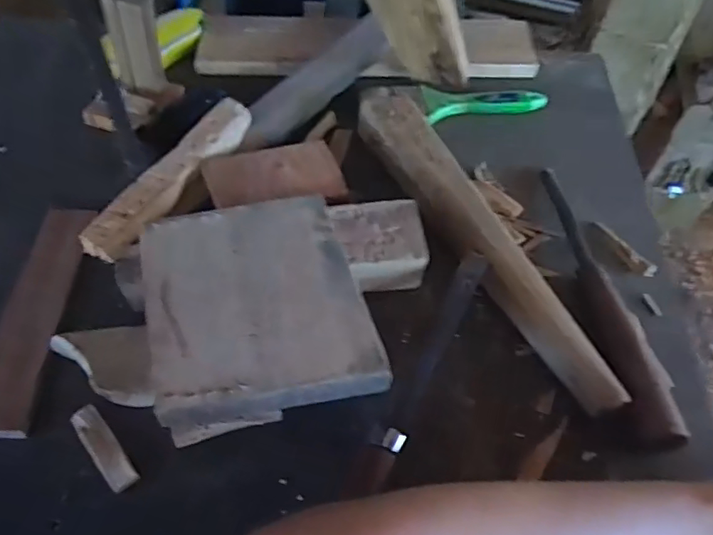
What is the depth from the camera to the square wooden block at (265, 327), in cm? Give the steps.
Edges: (151, 383), (383, 344)
Actual span across the view ≈ 16.1 cm
Span in the image = sqrt((383 - 151)^2 + (383 - 344)^2) = 235 px
Focal length ≈ 570 px
Depth = focal length * actual span / span in the image = 570 * 16.1 / 235 = 39.1 cm
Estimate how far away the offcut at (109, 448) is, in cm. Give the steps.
Edges: (79, 409), (128, 487)
Actual span across the view ≈ 6.4 cm
Span in the image = sqrt((128 - 79)^2 + (487 - 409)^2) = 92 px
Depth = focal length * actual span / span in the image = 570 * 6.4 / 92 = 39.7 cm
